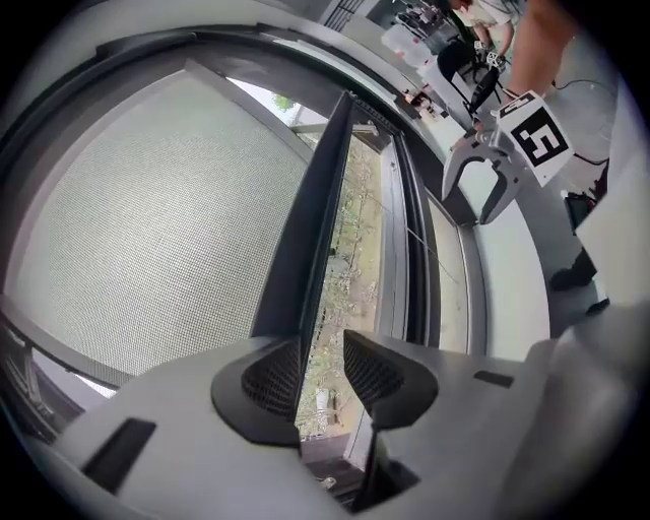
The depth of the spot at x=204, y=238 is 28.4 cm.
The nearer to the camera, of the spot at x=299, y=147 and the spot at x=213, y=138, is the spot at x=213, y=138.
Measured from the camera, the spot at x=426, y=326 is 17.5 cm away.
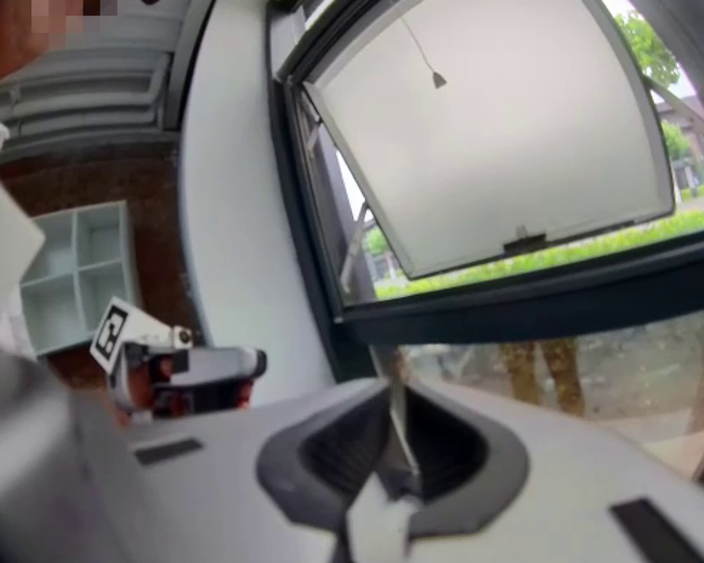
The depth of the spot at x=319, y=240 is 53.6 cm.
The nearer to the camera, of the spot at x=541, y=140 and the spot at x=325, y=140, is the spot at x=541, y=140.
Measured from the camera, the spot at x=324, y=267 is 54.4 cm away.
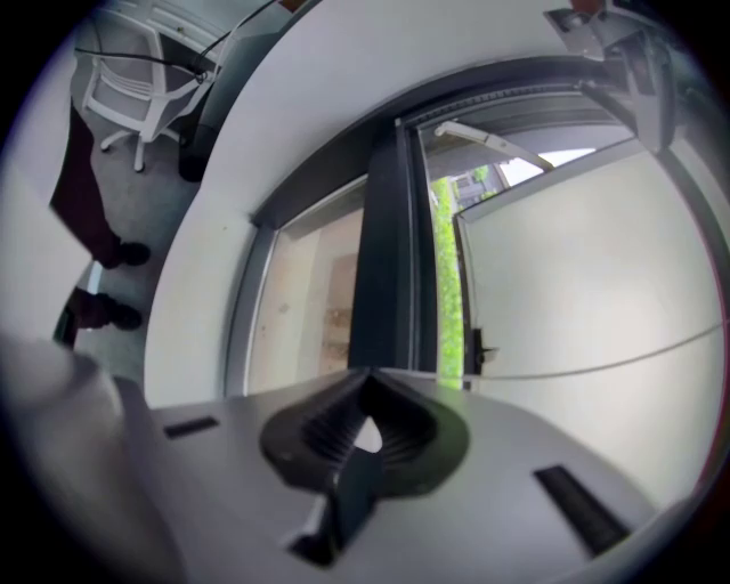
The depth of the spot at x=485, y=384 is 32.2 cm.
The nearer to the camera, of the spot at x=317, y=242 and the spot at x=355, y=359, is the spot at x=355, y=359.
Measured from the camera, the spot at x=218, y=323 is 52.5 cm away.
